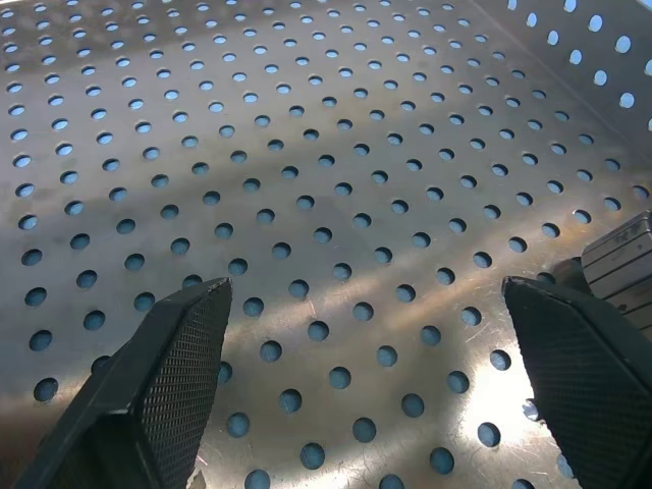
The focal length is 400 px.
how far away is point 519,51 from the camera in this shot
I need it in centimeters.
The camera is 21.0 centimeters from point 519,51.
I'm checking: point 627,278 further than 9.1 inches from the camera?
No
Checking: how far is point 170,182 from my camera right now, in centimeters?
Its depth is about 15.3 centimeters.
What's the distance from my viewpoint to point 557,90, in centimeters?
19.5 centimeters, roughly.
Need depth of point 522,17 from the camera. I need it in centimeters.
20.7 centimeters, roughly.
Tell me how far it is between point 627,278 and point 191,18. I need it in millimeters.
Roughly 227 millimeters.
